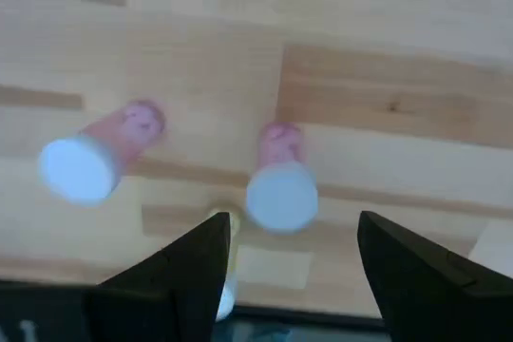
In the photo, the round white cap near (78, 167) is found to the left of the gripper.
From the wrist cam's viewpoint, getting the tool on the round white cap near (78, 167) means going up.
